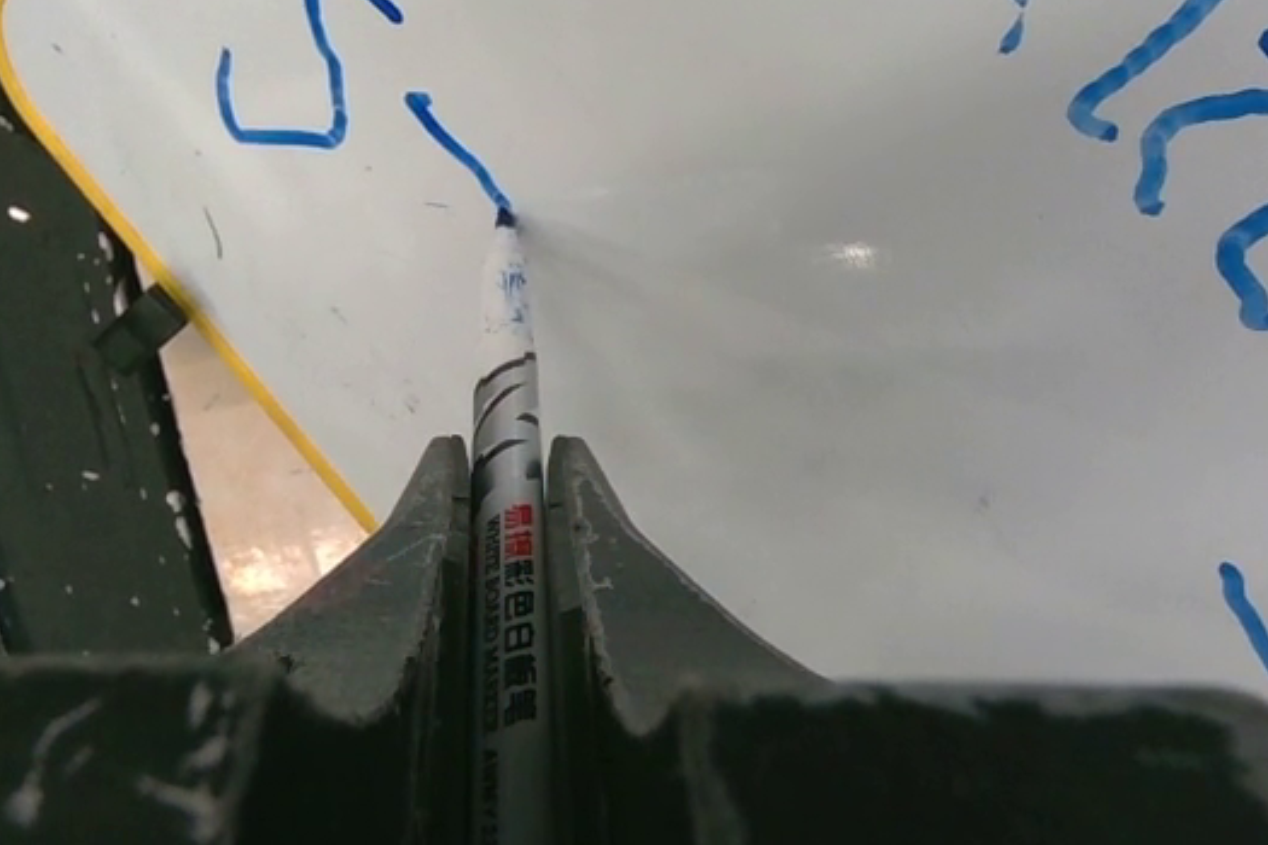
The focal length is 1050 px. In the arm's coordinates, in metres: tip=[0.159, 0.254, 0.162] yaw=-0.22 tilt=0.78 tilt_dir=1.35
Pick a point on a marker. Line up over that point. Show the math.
Marker: at (508, 539)
Going straight down, the gripper lands at: (527, 392)
Gap right in the image ≈ -0.001 m
Gap up in the image ≈ 0.001 m
Image right, in the arm's axes = (cos(yaw), sin(yaw)) = (cos(-0.22), sin(-0.22)) = (0.976, -0.218)
Image up, in the arm's axes = (-sin(yaw), cos(yaw)) = (0.218, 0.976)
Move = gap right × image right + gap up × image up = -0.001 × (0.976, -0.218) + 0.001 × (0.218, 0.976) = (-0.001, 0.001) m
Target = tip + move = (0.159, 0.254) + (-0.001, 0.001) = (0.158, 0.255) m
Distance to move = √((-0.001)² + 0.001²) = 0.001 m
Lined up already (within 0.02 m)? 0.001 < 0.02, so yes
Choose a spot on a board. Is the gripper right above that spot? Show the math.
Board: at (986, 61)
Going straight down, the gripper lands at: (527, 392)
Gap right in the image ≈ 0.060 m
Gap up in the image ≈ 0.054 m
Image right, in the arm's axes = (cos(yaw), sin(yaw)) = (cos(-0.22), sin(-0.22)) = (0.976, -0.218)
Image up, in the arm's axes = (-sin(yaw), cos(yaw)) = (0.218, 0.976)
Move = gap right × image right + gap up × image up = 0.060 × (0.976, -0.218) + 0.054 × (0.218, 0.976) = (0.070, 0.040) m
Target = tip + move = (0.159, 0.254) + (0.070, 0.040) = (0.229, 0.294) m
Distance to move = √(0.070² + 0.040²) = 0.081 m
Lined up (within 0.02 m)? 0.081 ≥ 0.02, so no
